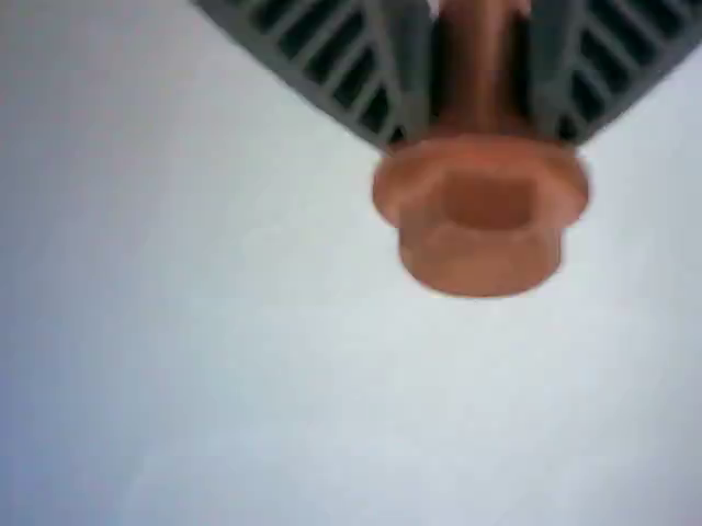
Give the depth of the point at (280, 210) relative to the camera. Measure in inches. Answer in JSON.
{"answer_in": 7.8}
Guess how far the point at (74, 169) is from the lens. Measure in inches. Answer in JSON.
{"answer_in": 7.4}
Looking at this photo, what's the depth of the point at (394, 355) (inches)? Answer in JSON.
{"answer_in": 8.4}
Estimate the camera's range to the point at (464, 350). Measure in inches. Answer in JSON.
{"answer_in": 8.5}
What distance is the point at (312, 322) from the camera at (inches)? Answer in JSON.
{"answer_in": 8.1}
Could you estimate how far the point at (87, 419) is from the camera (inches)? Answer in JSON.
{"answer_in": 8.2}
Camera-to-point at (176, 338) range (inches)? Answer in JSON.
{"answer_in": 8.0}
